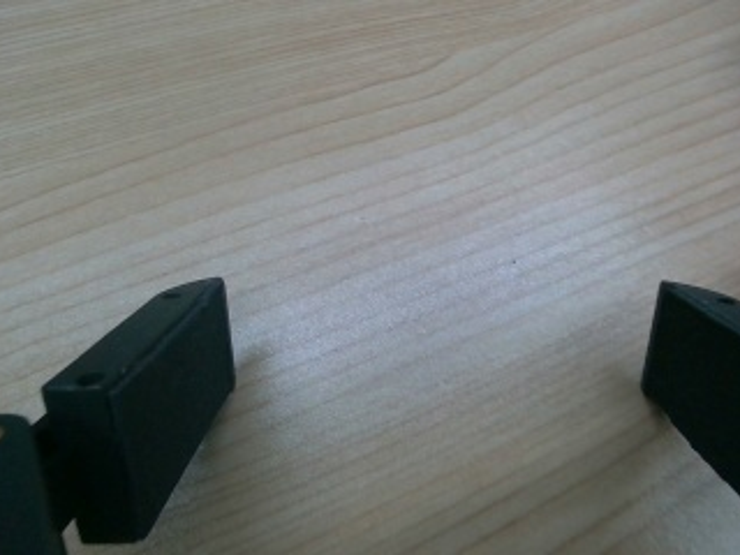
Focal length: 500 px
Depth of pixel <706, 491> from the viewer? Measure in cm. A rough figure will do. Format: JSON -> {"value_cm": 9}
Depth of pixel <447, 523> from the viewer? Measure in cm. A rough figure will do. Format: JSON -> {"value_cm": 9}
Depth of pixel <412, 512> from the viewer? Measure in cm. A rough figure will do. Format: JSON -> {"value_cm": 9}
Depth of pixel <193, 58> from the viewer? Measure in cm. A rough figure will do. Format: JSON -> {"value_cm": 15}
